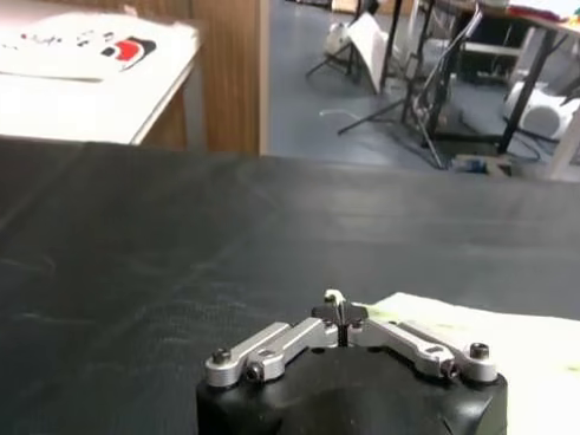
- What's the z-distance of the spot at 314,91 from the camera, in m? Return JSON.
- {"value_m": 2.82}
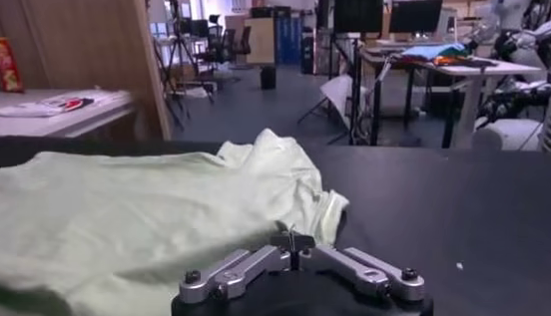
- What's the z-distance of the spot at 267,113 from the camera, in m? Return JSON.
- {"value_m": 3.95}
